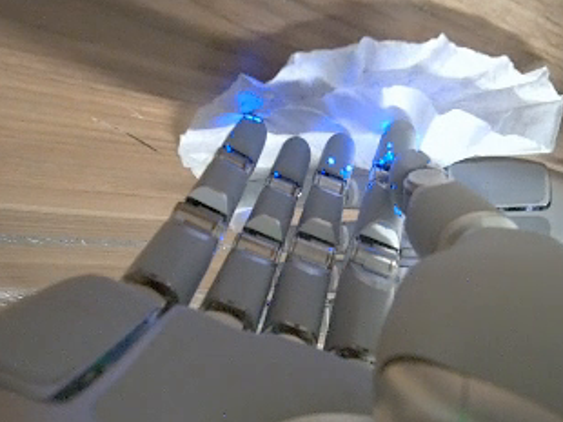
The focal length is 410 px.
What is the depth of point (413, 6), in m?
0.134
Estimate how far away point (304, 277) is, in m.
0.115
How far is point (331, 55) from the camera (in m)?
0.147
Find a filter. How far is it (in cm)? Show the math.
Location: (462, 90)
Endpoints: (198, 110), (559, 94)
Size in the image = √((559 − 198)² + (110 − 94)²) = 361 px
Actual size ≈ 15.0 cm
Depth = focal length × actual size / size in the image = 410 × 15.0 / 361 = 17.0 cm
